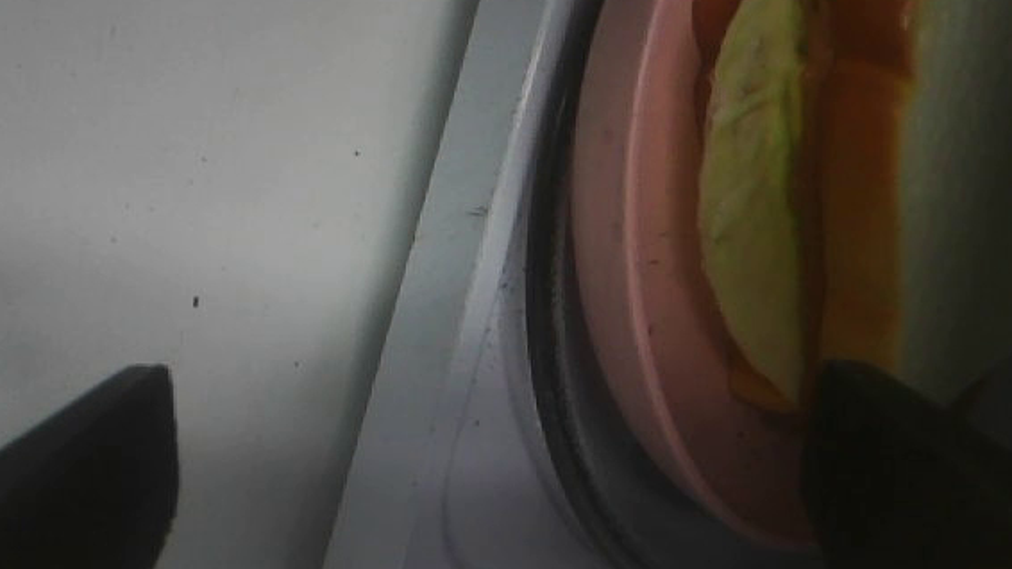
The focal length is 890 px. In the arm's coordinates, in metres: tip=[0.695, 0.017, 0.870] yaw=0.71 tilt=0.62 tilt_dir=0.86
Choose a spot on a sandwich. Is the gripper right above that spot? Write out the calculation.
Sandwich: at (923, 124)
Going straight down, the gripper lands at: (190, 210)
Error right in the picture ≈ 0.145 m
Error up in the picture ≈ 0.022 m
Picture right, in the arm's axes = (cos(yaw), sin(yaw)) = (cos(0.71), sin(0.71)) = (0.758, 0.652)
Picture up, in the arm's axes = (-sin(yaw), cos(yaw)) = (-0.652, 0.758)
Move = error right * picture right + error up * picture up = 0.145 * (0.758, 0.652) + 0.022 * (-0.652, 0.758) = (0.096, 0.111) m
Goal = tip + move = (0.695, 0.017) + (0.096, 0.111) = (0.791, 0.128) m
Distance to move = sqrt(0.096^2 + 0.111^2) = 0.147 m
Lined up (within 0.02 m)? 0.147 >= 0.02, so no
